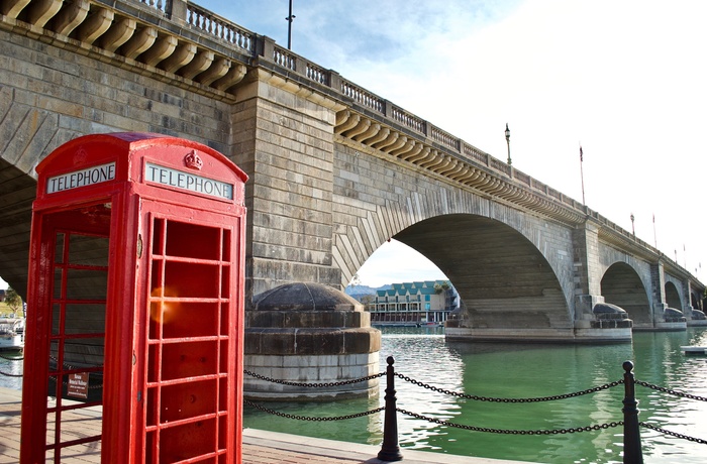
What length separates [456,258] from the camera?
35031mm

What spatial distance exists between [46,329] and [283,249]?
9805mm

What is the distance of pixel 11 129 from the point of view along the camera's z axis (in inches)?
393

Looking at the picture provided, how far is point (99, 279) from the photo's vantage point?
16266 millimetres

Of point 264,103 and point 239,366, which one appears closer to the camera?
point 239,366

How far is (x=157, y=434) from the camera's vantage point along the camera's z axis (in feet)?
11.6

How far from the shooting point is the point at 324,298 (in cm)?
1277

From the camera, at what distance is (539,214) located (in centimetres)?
3219

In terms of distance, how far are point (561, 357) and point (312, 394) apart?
18593mm

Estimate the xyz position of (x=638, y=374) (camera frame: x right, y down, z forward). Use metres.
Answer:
(9.73, 4.87, 19.91)

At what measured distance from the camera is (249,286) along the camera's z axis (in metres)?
12.7

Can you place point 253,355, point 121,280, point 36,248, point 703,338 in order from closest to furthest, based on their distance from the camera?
point 121,280 < point 36,248 < point 253,355 < point 703,338

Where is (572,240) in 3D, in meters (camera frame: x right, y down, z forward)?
(13.84, 0.54, 36.94)

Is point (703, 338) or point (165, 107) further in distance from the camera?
point (703, 338)

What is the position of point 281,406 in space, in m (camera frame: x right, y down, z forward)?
(-1.45, 3.51, 11.76)

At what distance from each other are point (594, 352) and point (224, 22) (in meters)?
24.8

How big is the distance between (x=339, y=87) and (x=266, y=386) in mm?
8453

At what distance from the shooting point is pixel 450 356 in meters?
27.7

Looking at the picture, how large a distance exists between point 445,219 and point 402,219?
774cm

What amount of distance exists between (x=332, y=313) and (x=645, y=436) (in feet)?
20.5

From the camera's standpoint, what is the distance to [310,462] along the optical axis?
5.56 metres

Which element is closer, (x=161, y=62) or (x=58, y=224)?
(x=58, y=224)

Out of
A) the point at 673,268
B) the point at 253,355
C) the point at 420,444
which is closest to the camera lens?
the point at 420,444
